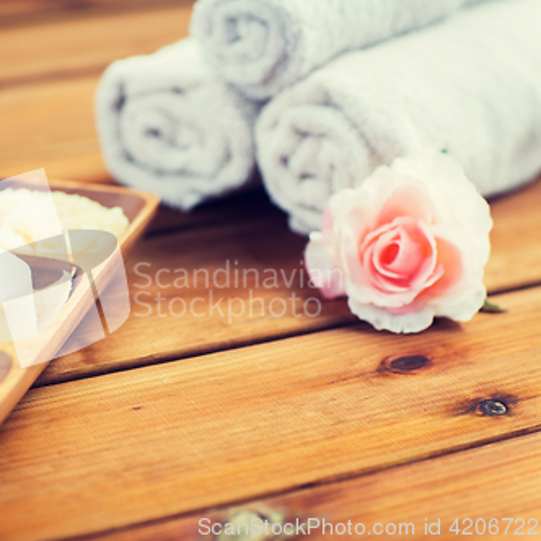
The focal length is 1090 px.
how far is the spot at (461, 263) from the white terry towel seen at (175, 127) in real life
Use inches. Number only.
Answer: 7.1
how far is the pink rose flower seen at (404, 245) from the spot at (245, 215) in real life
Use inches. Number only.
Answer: 5.5
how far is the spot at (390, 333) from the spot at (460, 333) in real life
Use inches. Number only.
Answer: 1.2
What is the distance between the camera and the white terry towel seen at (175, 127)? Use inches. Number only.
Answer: 22.2
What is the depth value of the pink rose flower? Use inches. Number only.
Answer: 17.5
